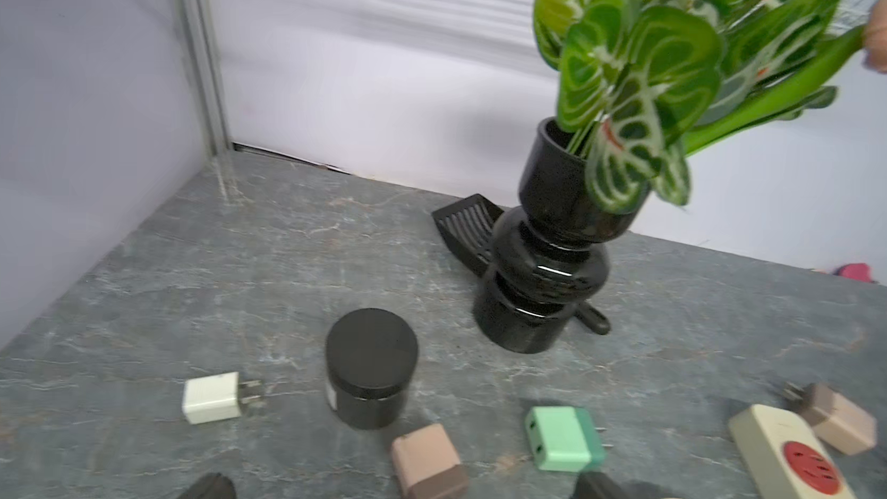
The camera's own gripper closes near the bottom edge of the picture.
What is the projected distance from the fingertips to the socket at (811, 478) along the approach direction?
I'd say 11.6 cm.

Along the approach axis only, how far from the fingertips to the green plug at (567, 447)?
Close to 12.5 cm.

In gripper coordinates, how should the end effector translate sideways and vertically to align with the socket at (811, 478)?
To center the socket at (811, 478) on the tool axis, the gripper moves 31.1 cm to the right and 15.1 cm down.

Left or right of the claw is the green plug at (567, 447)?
Easy: right.

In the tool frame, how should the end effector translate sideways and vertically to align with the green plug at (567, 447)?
It's 12.7 cm to the right and 13.0 cm down in the gripper's frame.

